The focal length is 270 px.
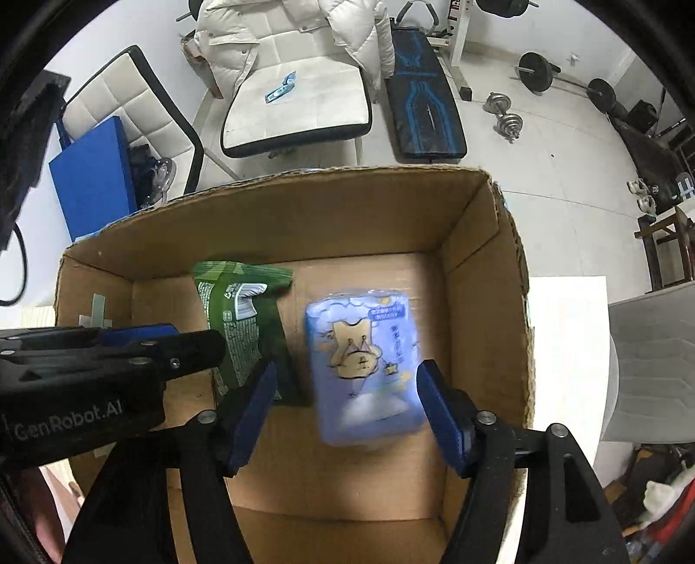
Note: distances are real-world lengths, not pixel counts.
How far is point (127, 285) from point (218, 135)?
4.382 feet

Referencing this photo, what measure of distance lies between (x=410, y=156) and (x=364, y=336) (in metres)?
0.984

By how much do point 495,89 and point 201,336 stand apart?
176.7 centimetres

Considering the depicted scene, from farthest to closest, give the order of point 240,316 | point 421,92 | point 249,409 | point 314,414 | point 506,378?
1. point 421,92
2. point 314,414
3. point 240,316
4. point 506,378
5. point 249,409

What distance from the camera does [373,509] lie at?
0.175 meters

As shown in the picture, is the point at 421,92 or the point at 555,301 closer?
the point at 555,301

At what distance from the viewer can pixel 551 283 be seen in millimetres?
199

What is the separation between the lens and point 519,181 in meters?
0.943

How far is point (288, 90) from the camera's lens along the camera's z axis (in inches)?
24.06

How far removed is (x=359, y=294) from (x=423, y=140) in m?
0.985

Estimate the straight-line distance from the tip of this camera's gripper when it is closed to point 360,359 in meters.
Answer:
0.034

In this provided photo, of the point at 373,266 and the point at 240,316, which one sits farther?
the point at 373,266

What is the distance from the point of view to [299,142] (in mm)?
622

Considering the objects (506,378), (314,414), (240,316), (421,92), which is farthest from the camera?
(421,92)

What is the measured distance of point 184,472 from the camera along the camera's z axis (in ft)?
0.164

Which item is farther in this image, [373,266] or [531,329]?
[373,266]

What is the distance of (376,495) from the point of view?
6.99 inches

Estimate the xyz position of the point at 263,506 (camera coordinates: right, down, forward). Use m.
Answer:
(-0.078, 0.201, 0.183)

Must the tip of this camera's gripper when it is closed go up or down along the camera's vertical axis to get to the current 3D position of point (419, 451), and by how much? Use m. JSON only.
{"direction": "down", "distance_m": 0.089}

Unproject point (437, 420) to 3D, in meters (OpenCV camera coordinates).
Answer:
(0.033, 0.046, 0.086)

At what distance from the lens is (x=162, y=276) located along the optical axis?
0.699ft

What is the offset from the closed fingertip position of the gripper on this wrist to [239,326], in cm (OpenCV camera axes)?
(-7.0, -1.6, 3.2)

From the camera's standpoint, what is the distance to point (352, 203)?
126mm

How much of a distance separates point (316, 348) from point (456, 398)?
100mm

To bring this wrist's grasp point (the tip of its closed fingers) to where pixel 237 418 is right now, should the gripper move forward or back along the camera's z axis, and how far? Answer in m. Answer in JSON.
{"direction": "back", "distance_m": 0.054}

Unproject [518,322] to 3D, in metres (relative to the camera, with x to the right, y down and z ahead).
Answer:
(0.075, 0.013, 0.099)

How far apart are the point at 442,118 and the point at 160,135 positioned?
1.021 metres
